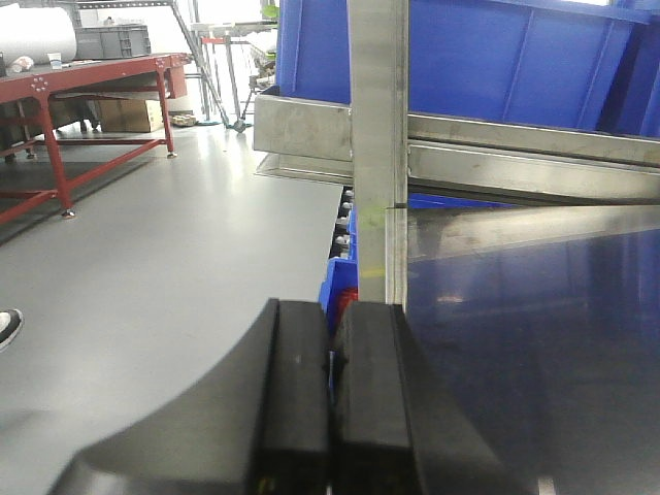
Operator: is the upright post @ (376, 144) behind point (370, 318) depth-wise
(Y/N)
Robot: Y
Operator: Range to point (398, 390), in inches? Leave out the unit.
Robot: 3.3
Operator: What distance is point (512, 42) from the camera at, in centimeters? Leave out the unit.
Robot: 65.2
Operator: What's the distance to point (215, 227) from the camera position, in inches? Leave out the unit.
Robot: 87.8
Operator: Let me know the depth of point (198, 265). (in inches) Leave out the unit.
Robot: 75.2
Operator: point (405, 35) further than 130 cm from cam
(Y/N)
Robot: N
